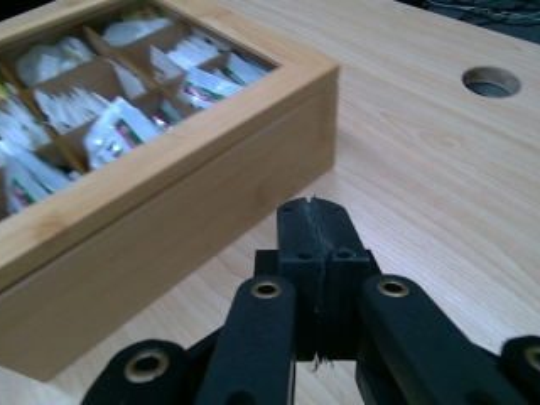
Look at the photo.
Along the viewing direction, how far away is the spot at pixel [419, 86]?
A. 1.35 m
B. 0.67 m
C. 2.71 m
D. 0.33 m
D.

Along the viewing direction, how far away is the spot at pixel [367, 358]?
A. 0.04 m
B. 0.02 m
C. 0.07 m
C.

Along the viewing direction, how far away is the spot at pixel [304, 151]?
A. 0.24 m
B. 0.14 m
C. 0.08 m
A.

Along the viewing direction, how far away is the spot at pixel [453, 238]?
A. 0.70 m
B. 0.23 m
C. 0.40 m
B.

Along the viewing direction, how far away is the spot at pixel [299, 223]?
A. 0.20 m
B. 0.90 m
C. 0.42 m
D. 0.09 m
D.

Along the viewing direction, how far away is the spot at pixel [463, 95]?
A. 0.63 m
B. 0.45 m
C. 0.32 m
C.

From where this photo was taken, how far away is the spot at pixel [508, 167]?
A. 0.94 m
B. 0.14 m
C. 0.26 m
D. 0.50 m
C.

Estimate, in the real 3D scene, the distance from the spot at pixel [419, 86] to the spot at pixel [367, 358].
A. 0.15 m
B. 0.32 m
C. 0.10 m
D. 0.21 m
B.

